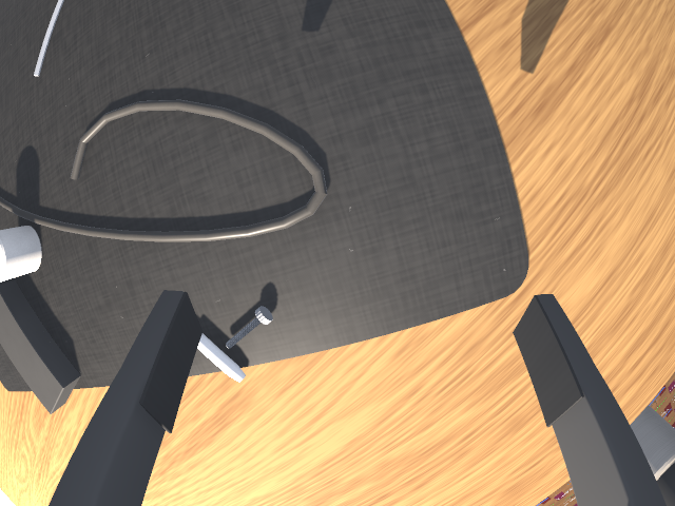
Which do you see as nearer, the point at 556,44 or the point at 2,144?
the point at 556,44

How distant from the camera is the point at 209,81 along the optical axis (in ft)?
0.483

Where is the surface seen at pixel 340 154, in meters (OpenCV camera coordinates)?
(0.001, -0.047, 0.151)

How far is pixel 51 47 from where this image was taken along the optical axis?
0.145 m

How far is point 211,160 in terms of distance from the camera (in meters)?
0.155

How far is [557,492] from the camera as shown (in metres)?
1.219

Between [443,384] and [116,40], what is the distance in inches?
11.55

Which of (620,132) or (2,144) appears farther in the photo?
(2,144)

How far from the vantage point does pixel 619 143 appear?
0.138 meters

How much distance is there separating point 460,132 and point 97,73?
222 mm

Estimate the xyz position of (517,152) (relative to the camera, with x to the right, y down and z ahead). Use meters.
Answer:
(0.093, -0.052, 0.146)

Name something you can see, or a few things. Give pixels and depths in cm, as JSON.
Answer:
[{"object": "box", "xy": [32, 347], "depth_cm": 16.6}, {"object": "bolt", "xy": [262, 316], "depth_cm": 15.8}, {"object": "plug", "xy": [220, 358], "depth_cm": 16.7}, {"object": "cylinder", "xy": [13, 252], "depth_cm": 14.5}]

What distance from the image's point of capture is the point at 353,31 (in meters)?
0.138

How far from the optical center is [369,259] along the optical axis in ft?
0.522

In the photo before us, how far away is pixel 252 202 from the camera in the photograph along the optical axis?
0.518 ft

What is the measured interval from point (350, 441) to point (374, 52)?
0.222m
